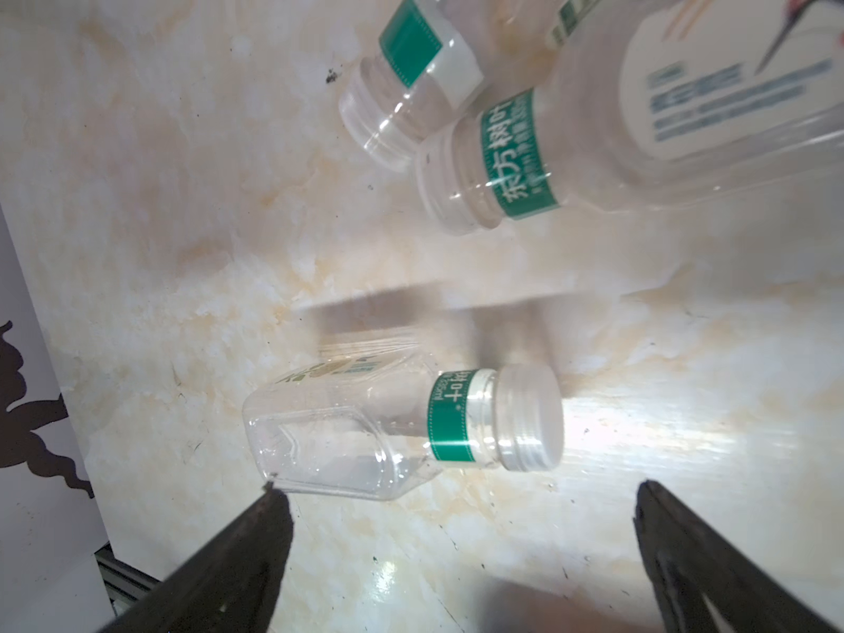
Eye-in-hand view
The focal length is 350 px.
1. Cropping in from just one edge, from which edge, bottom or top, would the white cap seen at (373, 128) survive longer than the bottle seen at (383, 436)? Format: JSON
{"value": "bottom"}
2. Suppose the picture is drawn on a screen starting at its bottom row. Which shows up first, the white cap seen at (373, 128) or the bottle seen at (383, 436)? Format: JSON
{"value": "the bottle"}
